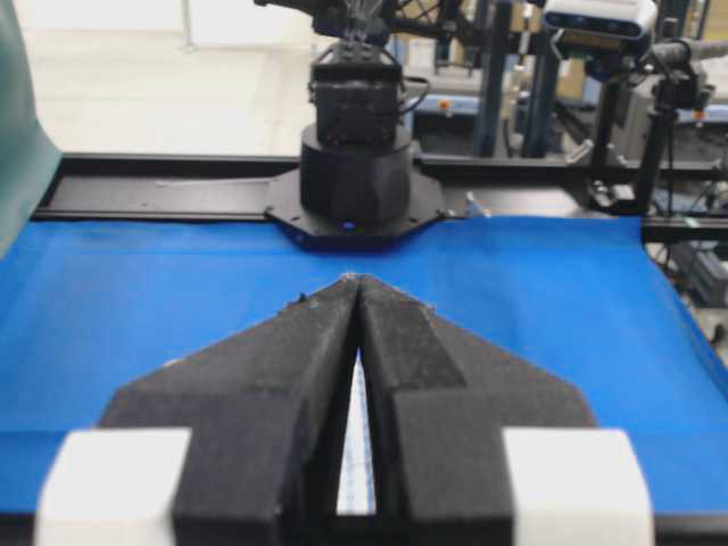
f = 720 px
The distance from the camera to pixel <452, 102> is 86.9 inches.
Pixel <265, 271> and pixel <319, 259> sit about 2.1 inches from each other.
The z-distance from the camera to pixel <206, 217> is 28.9 inches.
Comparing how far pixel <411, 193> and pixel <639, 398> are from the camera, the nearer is pixel <639, 398>.
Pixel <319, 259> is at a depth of 26.7 inches.
